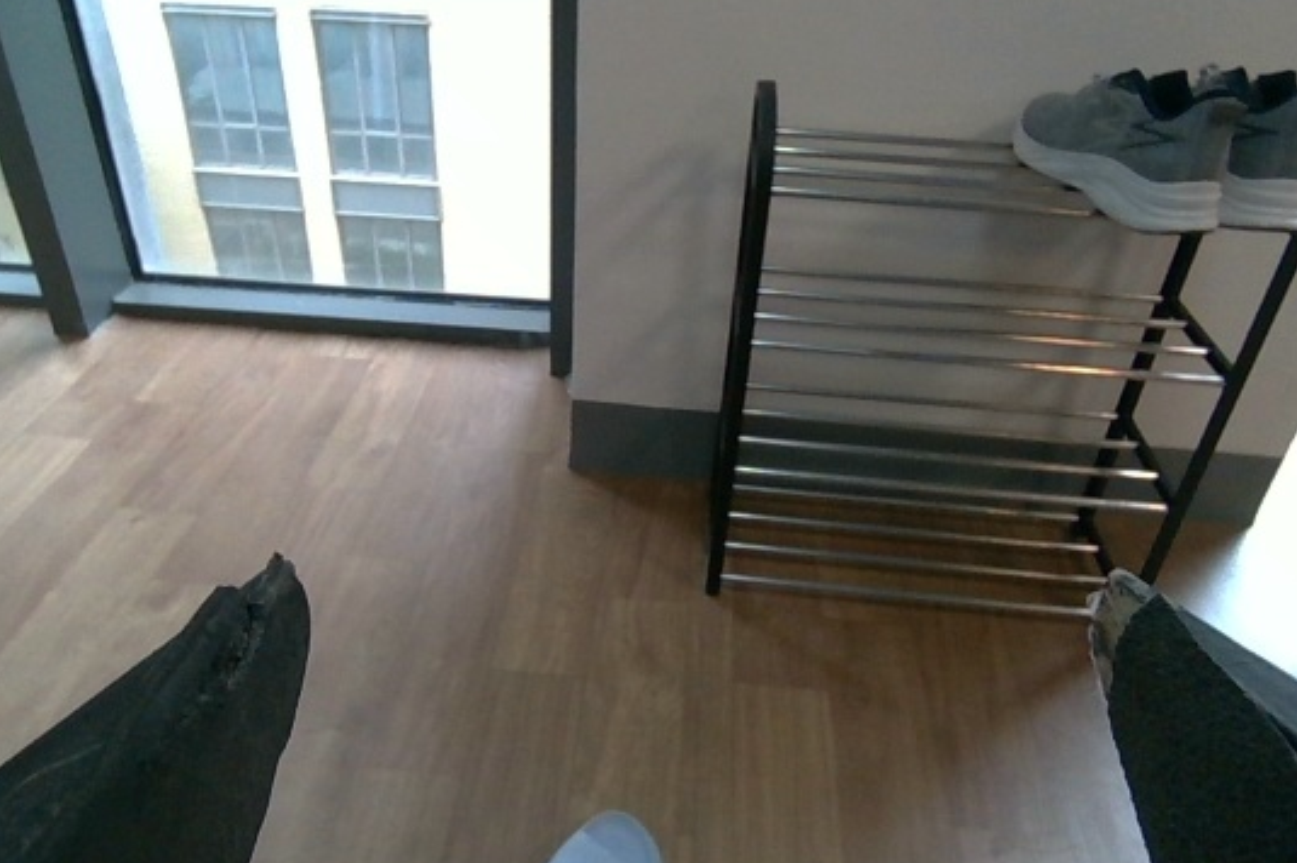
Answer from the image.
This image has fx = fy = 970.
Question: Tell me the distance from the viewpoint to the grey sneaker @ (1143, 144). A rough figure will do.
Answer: 740 mm.

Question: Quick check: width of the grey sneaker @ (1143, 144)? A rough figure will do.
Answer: 173 mm.

